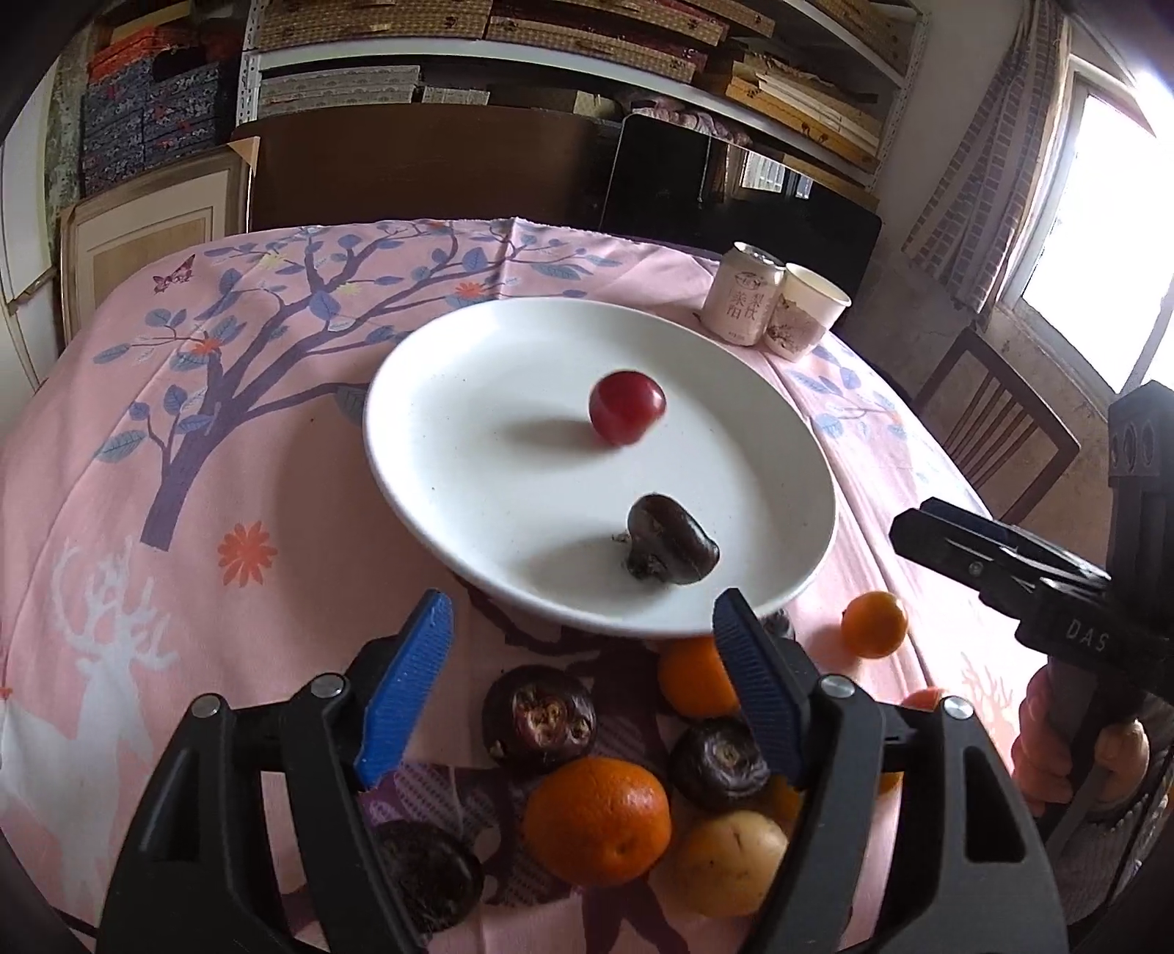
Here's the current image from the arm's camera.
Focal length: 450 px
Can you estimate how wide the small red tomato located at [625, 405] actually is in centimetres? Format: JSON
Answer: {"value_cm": 4.0}
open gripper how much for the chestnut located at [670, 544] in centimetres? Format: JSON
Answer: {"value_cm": 3.5}
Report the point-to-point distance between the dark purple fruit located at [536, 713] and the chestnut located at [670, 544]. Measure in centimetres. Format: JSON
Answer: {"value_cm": 8.1}
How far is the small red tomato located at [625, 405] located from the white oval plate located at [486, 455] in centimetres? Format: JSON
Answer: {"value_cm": 7.6}
